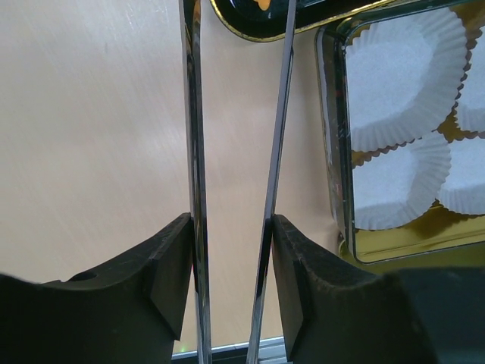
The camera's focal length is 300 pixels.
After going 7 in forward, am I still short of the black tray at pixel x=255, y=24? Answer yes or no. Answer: no
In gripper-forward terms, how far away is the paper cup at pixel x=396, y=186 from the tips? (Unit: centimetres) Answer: The paper cup at pixel x=396, y=186 is 6.7 cm ahead.
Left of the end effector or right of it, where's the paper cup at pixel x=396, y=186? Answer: The paper cup at pixel x=396, y=186? right.
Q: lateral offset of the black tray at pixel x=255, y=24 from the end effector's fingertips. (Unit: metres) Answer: Around 0.013 m to the right.
